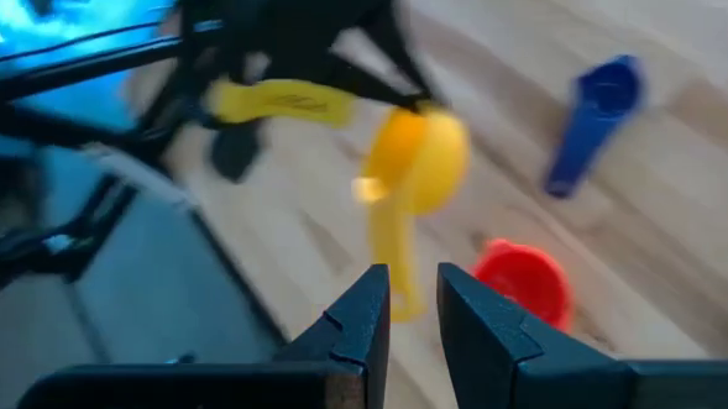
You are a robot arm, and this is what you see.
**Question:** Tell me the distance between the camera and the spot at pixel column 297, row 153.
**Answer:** About 20.6in.

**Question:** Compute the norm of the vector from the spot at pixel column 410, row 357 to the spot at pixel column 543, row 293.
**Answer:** Best guess: 6.4in.

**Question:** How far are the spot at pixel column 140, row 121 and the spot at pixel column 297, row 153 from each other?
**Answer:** It comes to 12.2in.

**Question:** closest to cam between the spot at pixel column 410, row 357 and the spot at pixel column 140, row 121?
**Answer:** The nearer one is the spot at pixel column 410, row 357.

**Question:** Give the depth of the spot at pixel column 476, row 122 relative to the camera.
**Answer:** About 16.5in.

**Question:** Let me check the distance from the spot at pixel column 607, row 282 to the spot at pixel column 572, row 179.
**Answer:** 3.8in

